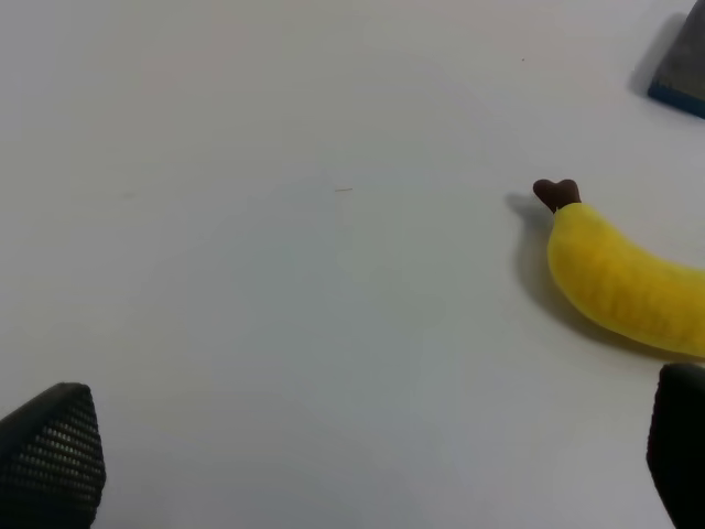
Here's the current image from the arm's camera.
How far is it, along the gripper's heading, from the fingertips to the banana located at <647, 298> in centimetres?
23.2 centimeters

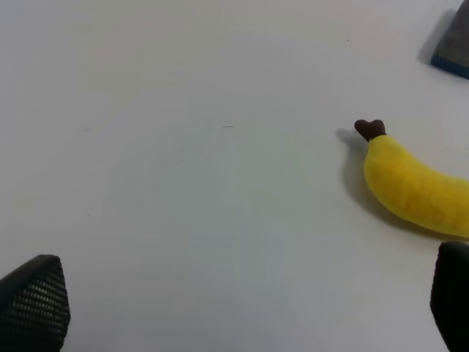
How far is it, along the gripper's heading, from the fingertips to the banana located at <430, 198> in centimetres?
23.2 centimeters

